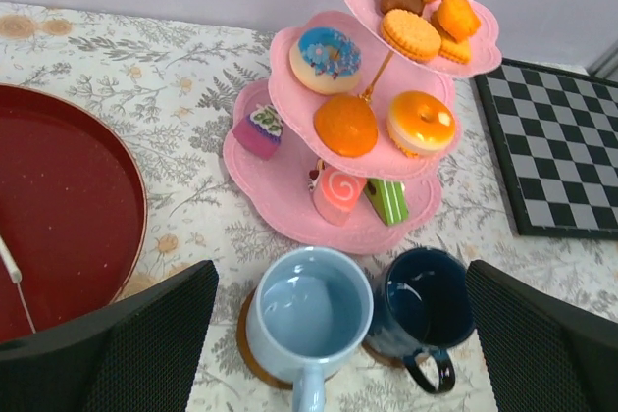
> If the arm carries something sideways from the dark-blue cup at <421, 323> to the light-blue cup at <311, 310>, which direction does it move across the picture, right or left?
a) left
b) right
a)
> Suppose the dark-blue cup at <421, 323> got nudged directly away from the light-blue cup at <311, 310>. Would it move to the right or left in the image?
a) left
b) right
b)
